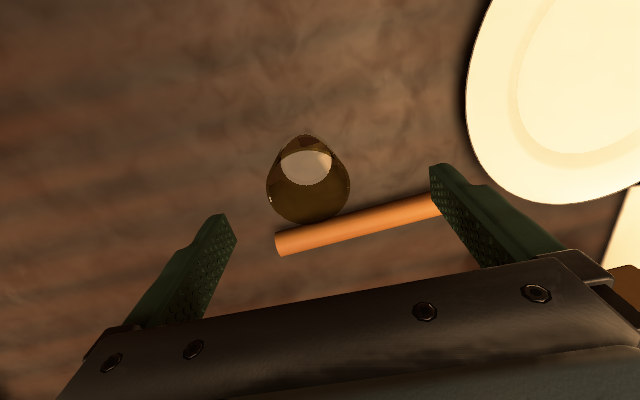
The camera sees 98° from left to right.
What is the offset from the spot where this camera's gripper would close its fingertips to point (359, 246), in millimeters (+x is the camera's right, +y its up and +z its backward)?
(41, -48, -158)

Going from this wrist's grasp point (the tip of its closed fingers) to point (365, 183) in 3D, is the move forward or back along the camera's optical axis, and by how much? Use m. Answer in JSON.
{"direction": "forward", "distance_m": 0.125}

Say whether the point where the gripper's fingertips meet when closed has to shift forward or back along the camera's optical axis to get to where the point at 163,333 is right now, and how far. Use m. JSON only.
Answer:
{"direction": "back", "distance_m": 0.084}

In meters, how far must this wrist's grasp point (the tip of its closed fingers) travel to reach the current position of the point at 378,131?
0.132

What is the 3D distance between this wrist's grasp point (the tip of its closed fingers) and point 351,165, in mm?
124

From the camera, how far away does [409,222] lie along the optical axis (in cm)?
27.4

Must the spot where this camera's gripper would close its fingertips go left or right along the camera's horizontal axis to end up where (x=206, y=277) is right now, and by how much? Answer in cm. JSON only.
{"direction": "left", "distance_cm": 5.4}

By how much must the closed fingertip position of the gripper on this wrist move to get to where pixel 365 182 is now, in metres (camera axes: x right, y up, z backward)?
(0.042, 0.021, -0.124)

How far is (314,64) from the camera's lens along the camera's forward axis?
0.748ft

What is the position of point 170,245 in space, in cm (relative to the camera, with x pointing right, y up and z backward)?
(-15.6, -4.8, -29.2)

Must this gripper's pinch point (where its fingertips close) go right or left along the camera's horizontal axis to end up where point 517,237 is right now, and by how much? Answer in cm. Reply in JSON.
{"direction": "right", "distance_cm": 5.5}

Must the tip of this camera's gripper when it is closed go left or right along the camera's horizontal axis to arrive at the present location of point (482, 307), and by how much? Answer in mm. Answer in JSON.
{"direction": "right", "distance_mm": 28}

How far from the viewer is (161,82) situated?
226 mm

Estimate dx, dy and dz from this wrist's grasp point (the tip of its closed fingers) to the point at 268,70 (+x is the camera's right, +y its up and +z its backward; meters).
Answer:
(-0.045, 0.109, -0.075)

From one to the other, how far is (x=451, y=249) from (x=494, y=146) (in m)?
0.125

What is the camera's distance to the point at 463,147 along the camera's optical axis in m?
0.268

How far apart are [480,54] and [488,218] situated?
18.7cm

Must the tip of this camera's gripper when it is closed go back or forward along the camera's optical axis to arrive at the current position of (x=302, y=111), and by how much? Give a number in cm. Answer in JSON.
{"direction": "forward", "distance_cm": 9.1}

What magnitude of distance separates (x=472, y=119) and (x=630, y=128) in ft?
0.544

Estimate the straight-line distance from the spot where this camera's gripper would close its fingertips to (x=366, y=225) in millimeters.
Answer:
125
